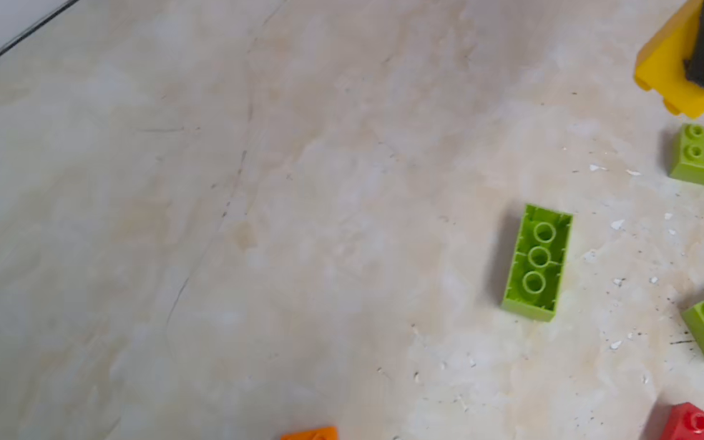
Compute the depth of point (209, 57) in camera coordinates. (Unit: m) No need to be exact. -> 0.42 m
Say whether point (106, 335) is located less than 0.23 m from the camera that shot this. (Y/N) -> N
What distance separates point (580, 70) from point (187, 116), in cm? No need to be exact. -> 31 cm
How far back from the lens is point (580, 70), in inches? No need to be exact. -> 14 in
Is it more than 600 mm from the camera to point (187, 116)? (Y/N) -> N
